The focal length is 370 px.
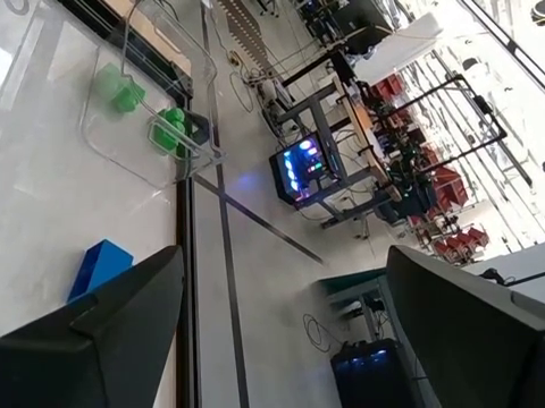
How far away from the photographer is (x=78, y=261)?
36.1 cm

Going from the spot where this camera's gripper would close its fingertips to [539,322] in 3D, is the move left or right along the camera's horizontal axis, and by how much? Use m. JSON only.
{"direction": "right", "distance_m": 0.042}

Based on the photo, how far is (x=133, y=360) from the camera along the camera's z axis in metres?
0.072

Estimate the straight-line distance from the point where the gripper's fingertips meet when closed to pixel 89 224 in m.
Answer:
0.348

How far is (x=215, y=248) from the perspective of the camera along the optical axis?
82.46 inches

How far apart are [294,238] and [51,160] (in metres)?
2.835

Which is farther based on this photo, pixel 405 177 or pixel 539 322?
pixel 405 177

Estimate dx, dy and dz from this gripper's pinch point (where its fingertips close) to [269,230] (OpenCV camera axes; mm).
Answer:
(-31, 185, 2718)

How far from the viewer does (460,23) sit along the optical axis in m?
4.155

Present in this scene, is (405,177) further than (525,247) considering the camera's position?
No

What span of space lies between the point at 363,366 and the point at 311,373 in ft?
1.472

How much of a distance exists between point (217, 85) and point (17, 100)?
299.8 cm

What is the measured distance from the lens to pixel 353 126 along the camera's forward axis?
330.8 cm

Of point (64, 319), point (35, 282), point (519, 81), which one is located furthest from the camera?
point (519, 81)

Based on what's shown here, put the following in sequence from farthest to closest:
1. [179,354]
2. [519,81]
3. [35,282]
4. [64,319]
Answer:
[519,81]
[179,354]
[35,282]
[64,319]

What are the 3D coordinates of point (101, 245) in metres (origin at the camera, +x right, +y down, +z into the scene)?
(-0.170, 0.041, 0.355)

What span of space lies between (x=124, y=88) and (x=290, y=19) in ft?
14.911

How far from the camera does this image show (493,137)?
11.271 ft

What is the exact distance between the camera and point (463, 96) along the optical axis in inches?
143.79

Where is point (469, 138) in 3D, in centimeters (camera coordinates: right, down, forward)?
(182.2, -60.7, 354.2)

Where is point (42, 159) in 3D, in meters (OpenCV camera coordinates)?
(-0.246, -0.048, 0.375)

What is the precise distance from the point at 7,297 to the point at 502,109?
15.910 ft

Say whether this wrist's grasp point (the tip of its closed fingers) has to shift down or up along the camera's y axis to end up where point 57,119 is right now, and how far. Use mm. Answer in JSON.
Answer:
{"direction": "up", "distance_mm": 118}

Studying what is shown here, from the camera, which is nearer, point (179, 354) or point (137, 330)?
point (137, 330)

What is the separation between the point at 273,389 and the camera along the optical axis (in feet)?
6.480

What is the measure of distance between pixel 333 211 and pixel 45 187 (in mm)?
3417

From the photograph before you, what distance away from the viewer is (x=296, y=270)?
291.8 cm
